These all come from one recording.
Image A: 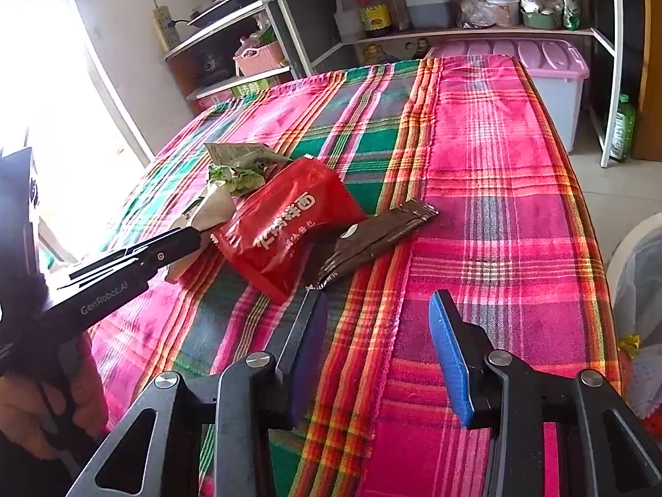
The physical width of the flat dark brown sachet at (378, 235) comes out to 1 inch.
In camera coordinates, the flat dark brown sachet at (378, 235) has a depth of 7 inches.
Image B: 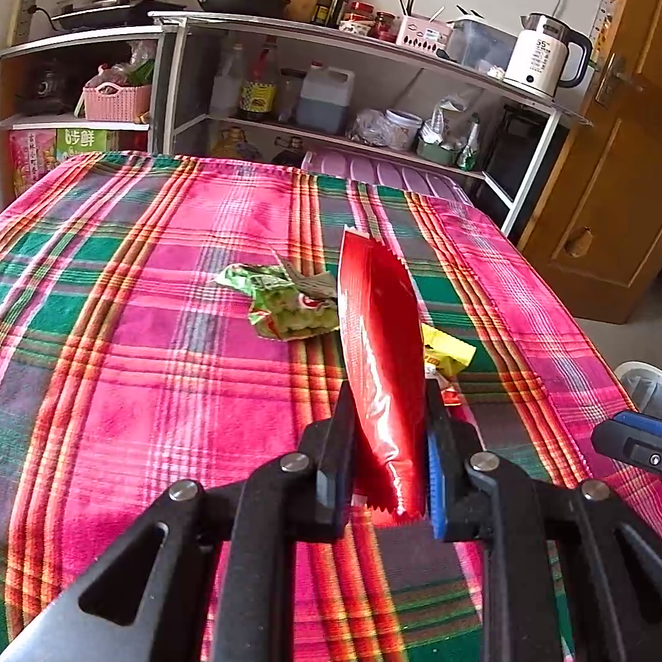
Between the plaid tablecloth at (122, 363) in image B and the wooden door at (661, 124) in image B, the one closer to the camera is the plaid tablecloth.
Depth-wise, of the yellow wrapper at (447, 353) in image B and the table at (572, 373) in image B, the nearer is the yellow wrapper.
